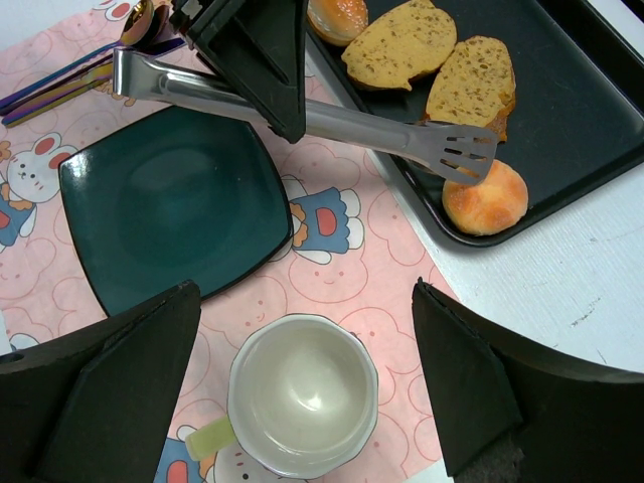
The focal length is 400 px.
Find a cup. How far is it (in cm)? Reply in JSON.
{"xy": [303, 389], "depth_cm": 30.3}
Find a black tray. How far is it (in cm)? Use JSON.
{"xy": [576, 125], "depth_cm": 35.8}
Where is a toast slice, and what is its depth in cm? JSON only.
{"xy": [406, 45], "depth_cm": 36.4}
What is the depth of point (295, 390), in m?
0.30
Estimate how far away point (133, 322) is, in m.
0.10
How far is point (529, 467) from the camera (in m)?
0.07
